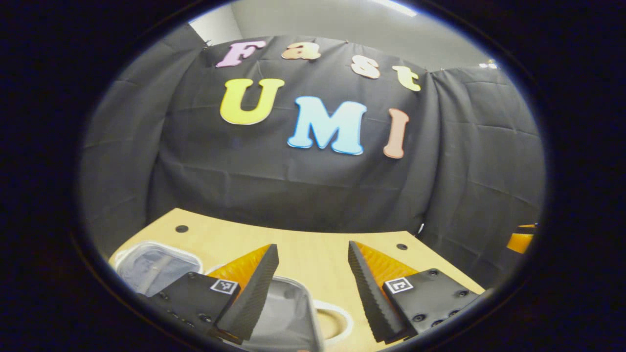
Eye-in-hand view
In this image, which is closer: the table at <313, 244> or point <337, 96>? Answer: the table at <313, 244>
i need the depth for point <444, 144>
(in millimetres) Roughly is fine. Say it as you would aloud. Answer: eight hundred forty-nine millimetres
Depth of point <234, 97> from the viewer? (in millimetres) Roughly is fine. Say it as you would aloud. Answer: seven hundred seventy-six millimetres
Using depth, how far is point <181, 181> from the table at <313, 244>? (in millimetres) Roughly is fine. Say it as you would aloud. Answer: nine hundred seventy-two millimetres
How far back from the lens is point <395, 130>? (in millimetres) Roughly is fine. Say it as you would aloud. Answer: eight hundred ninety-seven millimetres
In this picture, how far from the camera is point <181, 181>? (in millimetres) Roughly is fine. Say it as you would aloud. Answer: seven hundred ninety-nine millimetres
